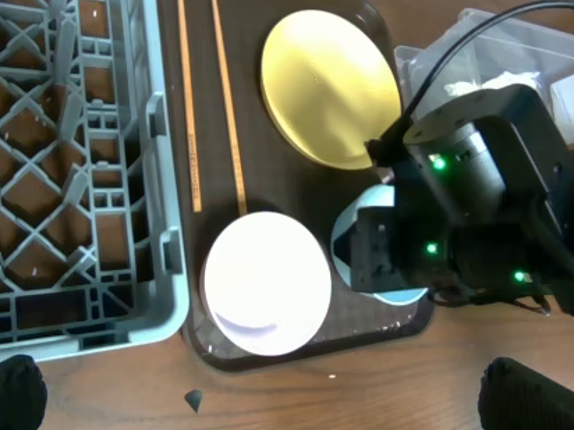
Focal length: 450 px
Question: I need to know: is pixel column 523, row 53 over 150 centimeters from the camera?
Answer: no

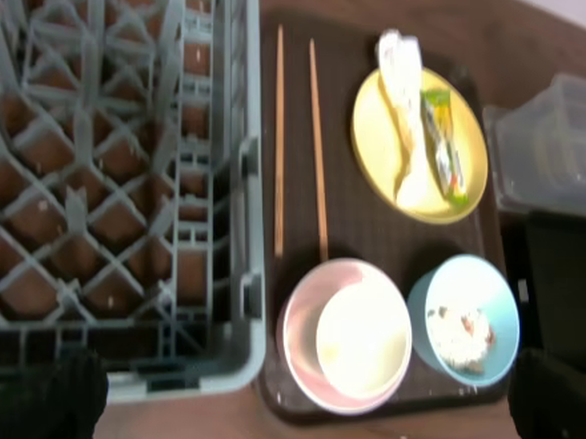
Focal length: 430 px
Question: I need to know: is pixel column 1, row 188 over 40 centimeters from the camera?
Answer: no

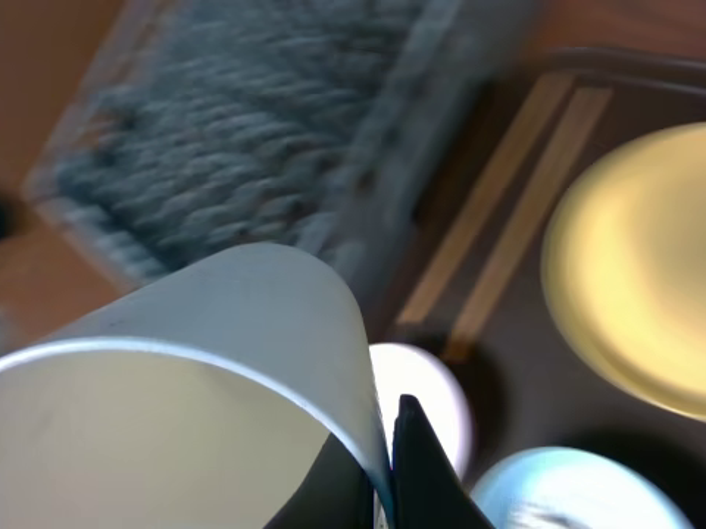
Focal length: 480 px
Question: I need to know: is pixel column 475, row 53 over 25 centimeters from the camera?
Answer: yes

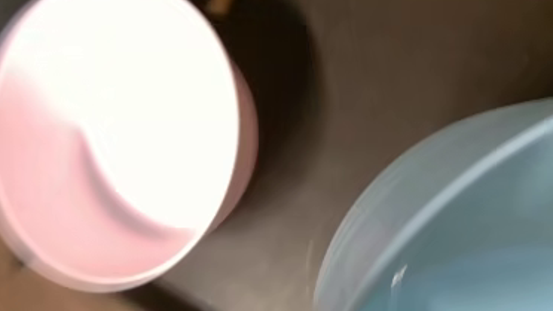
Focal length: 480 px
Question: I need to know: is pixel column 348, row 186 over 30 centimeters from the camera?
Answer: no

